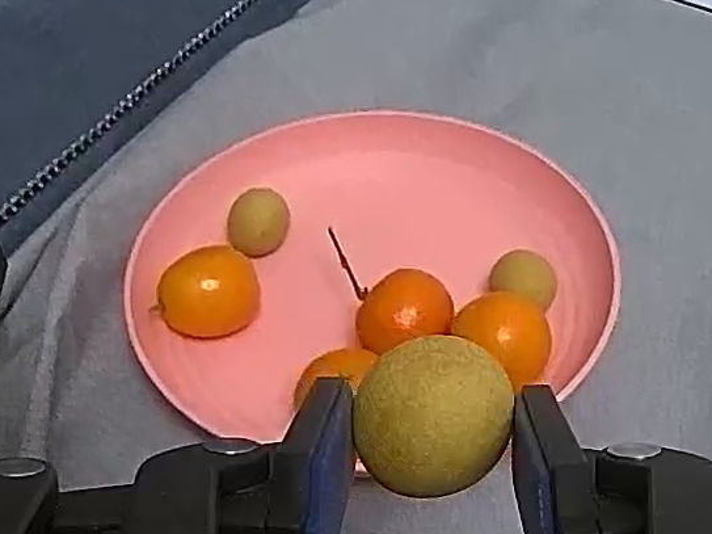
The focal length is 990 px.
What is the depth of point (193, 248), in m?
0.416
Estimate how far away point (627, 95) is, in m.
0.523
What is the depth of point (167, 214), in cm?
41.6
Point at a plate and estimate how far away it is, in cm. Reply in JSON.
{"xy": [394, 138], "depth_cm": 46.6}
